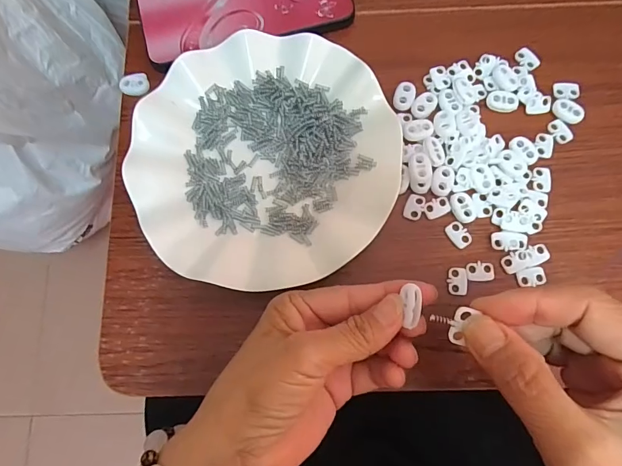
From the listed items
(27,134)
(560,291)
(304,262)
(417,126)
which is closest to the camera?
(560,291)

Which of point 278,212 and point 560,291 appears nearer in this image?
point 560,291

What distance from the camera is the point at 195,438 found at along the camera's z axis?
7.52 inches

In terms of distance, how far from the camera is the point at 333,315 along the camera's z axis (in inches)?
8.67

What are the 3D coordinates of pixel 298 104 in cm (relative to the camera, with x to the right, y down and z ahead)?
(-0.9, -9.5, 29.7)

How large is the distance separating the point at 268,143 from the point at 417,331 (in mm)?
171

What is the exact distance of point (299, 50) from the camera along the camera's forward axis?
0.299m

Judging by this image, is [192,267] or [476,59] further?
[476,59]

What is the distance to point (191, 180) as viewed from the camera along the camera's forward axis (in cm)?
28.9

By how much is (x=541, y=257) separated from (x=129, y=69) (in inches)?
13.52

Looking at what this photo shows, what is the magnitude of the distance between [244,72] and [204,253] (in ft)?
0.462

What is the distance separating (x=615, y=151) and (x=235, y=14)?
1.006 ft

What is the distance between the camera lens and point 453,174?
0.950 ft

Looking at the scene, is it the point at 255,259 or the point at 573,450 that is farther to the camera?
the point at 255,259

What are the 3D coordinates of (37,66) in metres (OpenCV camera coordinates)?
(-0.335, -0.204, 0.491)

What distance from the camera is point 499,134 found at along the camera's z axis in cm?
29.6

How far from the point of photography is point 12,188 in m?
0.558

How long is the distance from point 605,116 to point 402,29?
6.57 inches

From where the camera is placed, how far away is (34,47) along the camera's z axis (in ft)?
1.597

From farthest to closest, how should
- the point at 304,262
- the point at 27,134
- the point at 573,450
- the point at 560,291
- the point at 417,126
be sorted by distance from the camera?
the point at 27,134 > the point at 417,126 > the point at 304,262 > the point at 560,291 > the point at 573,450

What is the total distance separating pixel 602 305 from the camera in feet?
0.541

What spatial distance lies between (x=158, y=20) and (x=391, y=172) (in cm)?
22.0

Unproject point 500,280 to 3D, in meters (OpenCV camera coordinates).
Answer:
(0.131, 0.033, 0.277)
